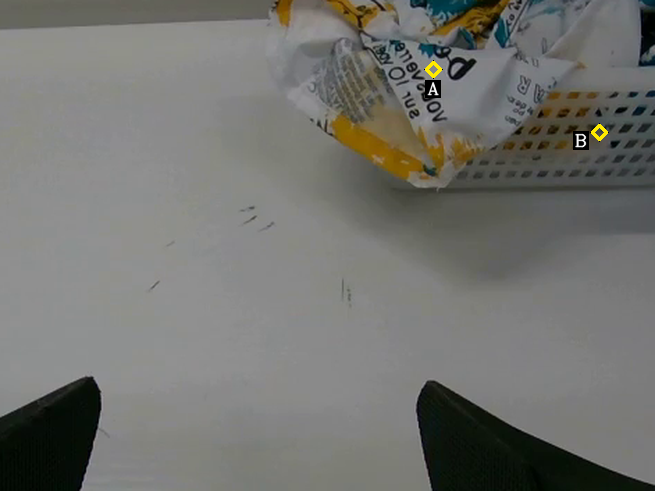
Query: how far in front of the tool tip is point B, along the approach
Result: 8.2 in
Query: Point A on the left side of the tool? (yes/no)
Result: no
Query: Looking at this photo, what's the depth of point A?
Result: 10.1 in
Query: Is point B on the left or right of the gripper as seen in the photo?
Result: right
